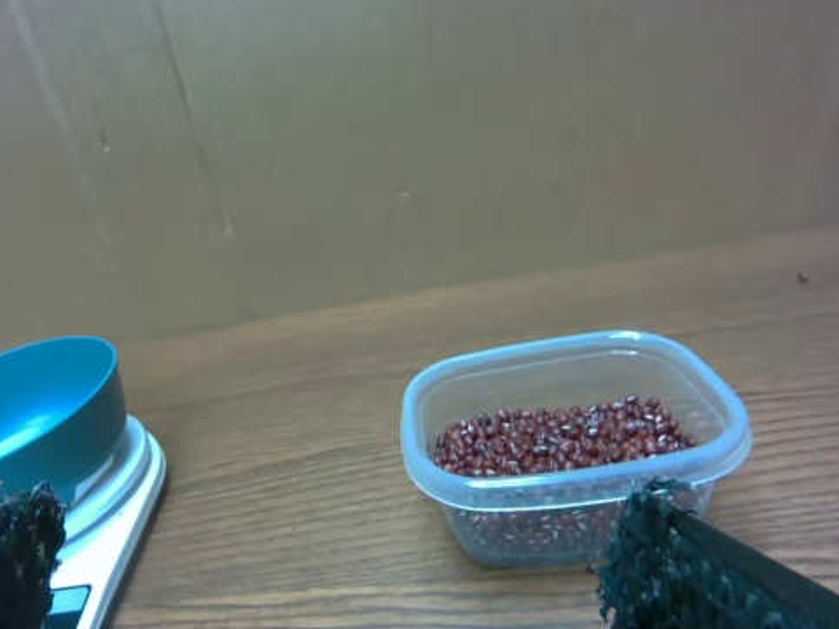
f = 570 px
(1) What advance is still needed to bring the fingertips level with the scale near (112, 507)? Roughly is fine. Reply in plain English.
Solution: Measured along the approach axis, the fingertips are short of the scale by 20 cm.
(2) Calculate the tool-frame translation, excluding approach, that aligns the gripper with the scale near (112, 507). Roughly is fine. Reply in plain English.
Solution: Aligning the claw with the scale near (112, 507) in the gripper's frame takes 15 cm to the left and 19 cm down.
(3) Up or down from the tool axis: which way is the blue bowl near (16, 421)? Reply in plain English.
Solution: In the end effector's frame, pointing straight at the blue bowl near (16, 421) requires the gripper to move down.
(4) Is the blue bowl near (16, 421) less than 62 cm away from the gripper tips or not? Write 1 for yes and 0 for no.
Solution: 1
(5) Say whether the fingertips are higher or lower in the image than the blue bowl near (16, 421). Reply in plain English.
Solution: The fingertips are lower in the image.
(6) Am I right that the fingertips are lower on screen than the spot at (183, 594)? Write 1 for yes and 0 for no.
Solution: 0.
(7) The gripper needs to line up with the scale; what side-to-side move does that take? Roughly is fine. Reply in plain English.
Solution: To be in line with the scale, the fingertips should slide 15 cm to the left.
